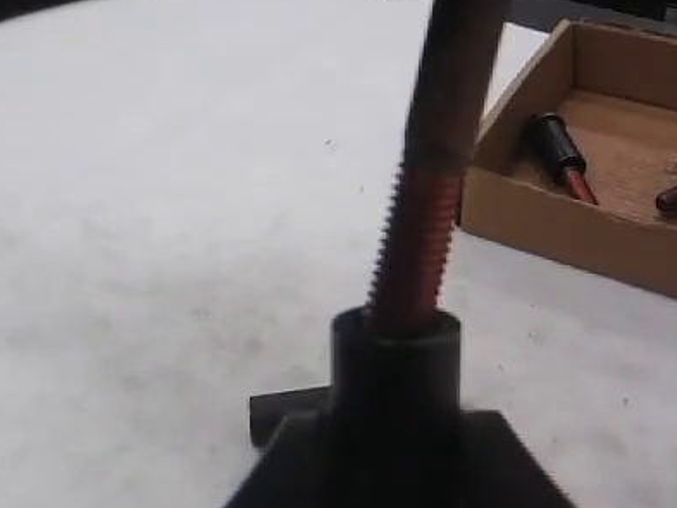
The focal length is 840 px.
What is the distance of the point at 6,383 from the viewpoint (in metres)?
0.335

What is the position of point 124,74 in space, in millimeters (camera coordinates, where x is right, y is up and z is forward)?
(-128, 108, 517)

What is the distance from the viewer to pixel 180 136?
462 mm

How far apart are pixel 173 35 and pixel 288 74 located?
9.6 centimetres

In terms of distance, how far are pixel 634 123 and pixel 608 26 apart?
0.056 meters

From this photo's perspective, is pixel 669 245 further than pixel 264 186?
No

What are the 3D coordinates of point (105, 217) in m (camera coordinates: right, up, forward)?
(-0.110, 0.017, 0.411)

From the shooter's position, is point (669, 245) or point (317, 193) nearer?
point (669, 245)

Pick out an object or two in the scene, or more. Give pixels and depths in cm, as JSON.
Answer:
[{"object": "black sleeve", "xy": [395, 371], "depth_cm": 10.5}, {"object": "cardboard box", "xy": [650, 257], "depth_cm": 34.4}]

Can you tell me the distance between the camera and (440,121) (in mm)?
100

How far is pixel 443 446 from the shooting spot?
0.355 feet

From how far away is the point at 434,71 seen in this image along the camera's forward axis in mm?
100

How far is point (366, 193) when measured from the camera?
16.38 inches

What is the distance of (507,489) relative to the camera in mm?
92

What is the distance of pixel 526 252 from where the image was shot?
0.377 meters

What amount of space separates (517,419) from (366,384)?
21.7cm

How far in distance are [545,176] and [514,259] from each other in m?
0.063

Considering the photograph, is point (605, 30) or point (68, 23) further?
point (68, 23)
